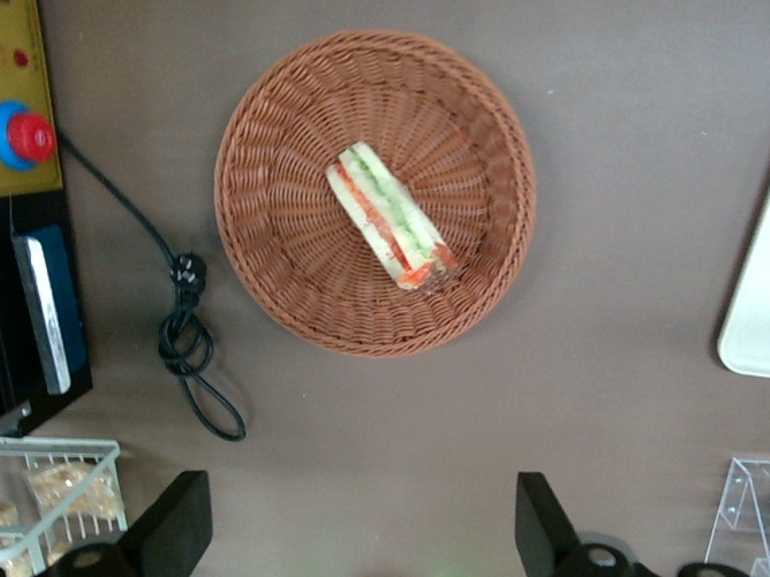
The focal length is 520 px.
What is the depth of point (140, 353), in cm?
58.9
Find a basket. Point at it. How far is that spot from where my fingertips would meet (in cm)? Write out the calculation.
Where the fingertips would meet: pixel (367, 481), depth: about 16.3 cm
Basket: pixel (275, 272), depth: about 52.5 cm
Ahead = object depth - fingertip depth = 52.5 - 16.3 = 36.2 cm
Right of the fingertips: about -11.9 cm
Down from the fingertips: about -9.4 cm
Distance = sqrt(ahead^2 + right^2 + down^2) = sqrt(36.2^2 + (-11.9)^2 + (-9.4)^2) = 39.2 cm
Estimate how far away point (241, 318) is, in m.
0.570
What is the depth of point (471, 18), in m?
0.466
